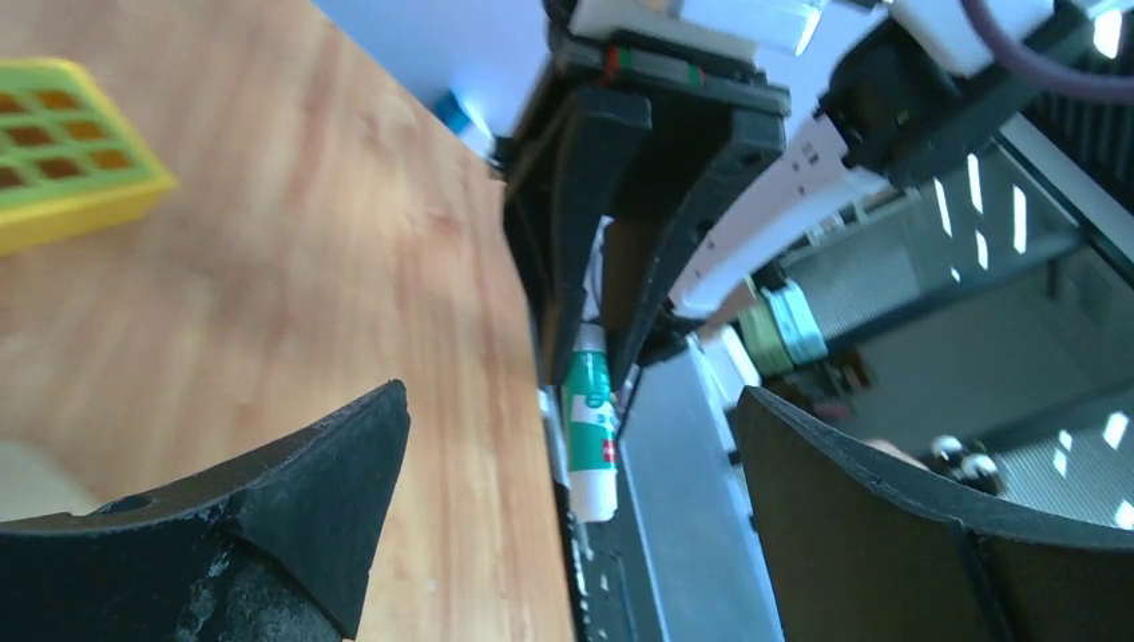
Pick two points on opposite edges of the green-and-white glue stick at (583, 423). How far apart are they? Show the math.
Real size ≈ 1.9 cm
Opposite edges: (565, 425), (614, 420)
Apparent size = √((614 - 565)² + (425 - 420)²) = 49 px
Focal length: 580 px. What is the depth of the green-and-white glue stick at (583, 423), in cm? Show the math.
Depth = focal length × real size / apparent size = 580 × 1.9 / 49 = 22.5 cm
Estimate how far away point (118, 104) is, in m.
0.301
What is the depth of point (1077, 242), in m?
3.876
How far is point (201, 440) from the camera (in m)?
0.258
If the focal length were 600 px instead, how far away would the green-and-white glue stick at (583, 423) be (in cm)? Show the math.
Depth = focal length × real size / apparent size = 600 × 1.9 / 49 = 23.3 cm
